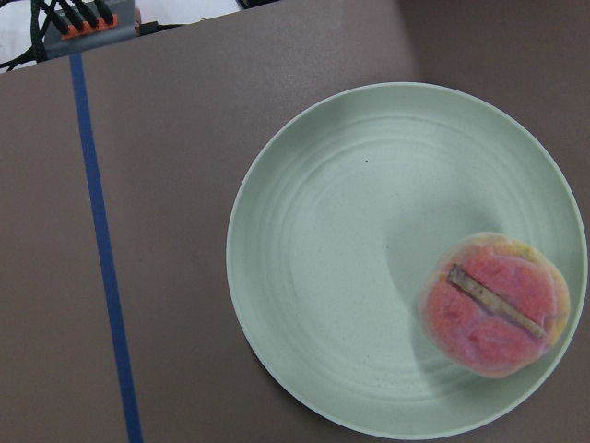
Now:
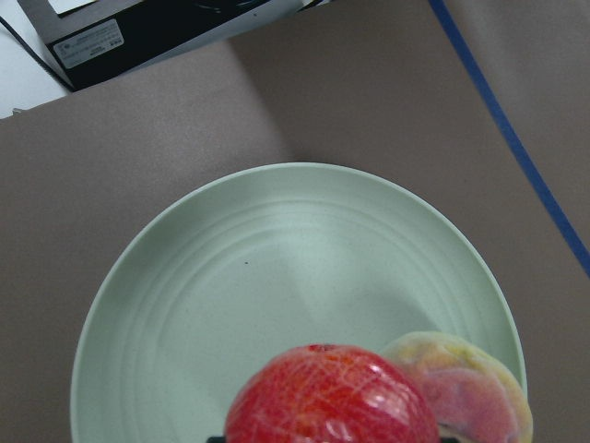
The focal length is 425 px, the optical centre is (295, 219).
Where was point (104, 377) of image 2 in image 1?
[251, 216]
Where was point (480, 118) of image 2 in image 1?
out of view
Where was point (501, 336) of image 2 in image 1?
[572, 262]
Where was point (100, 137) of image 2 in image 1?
[272, 44]
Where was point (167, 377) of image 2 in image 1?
[292, 230]
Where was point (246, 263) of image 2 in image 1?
[366, 160]
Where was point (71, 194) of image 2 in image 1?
[246, 85]
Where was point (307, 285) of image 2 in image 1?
[411, 188]
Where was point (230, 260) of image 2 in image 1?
[354, 156]
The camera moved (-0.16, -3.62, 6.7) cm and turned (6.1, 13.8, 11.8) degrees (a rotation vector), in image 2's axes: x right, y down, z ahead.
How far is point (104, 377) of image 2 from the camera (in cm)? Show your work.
Match in image 1: (251, 216)
Lens distortion: small
With the camera's turn undone = (251, 216) rotated by (-6.1, -13.8, -11.8) degrees = (148, 283)
Parallax in y = 283 - 377 = -94 px
Pixels from centre = 283 - 219 = 64 px
Depth = (focal length × move down - pixels from centre × move ahead) / parallax = (425 × (-3.62) - 64 × 6.7) / (-94) = (-1538.5 - 428.8) / (-94) = -1967.3 / (-94) = 20.9 cm
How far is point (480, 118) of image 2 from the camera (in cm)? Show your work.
Match in image 1: out of view, so can't triangulate
Depth ≈ 29.6 cm
